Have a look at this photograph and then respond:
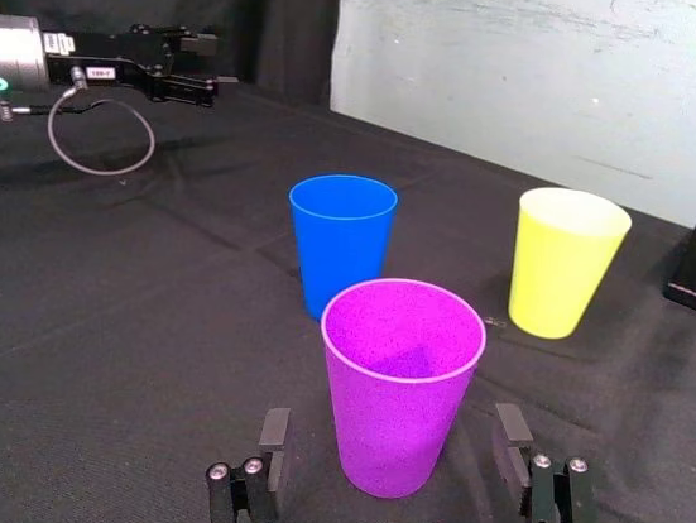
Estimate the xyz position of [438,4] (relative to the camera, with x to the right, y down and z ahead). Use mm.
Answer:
(158, -447, 858)

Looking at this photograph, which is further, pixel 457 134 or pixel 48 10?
pixel 457 134

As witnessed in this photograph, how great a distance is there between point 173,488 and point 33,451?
0.07 meters

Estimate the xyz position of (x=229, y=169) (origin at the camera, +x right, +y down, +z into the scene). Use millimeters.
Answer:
(-126, -98, 536)

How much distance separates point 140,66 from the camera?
41.6 cm

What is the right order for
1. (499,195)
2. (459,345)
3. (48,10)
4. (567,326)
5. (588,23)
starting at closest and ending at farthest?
(459,345)
(567,326)
(499,195)
(588,23)
(48,10)

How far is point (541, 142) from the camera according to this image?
2.637 ft

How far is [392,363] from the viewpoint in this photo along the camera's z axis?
24.3 cm

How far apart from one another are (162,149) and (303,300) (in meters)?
0.34

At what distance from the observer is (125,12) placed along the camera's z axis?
2.631 ft

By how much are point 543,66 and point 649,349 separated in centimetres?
58.7

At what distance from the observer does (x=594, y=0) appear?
0.68 m

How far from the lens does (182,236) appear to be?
40.7 cm

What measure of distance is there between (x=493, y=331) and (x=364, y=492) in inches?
5.70

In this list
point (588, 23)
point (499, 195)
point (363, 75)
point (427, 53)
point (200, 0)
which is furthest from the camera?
point (363, 75)

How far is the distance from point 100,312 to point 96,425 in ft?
0.32

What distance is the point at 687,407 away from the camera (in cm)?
26.9

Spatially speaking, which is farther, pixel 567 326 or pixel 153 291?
pixel 153 291

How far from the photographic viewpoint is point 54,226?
16.23 inches

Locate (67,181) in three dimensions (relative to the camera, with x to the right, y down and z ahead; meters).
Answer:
(-0.273, -0.078, 0.489)

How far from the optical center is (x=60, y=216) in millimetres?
428

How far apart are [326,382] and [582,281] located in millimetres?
159
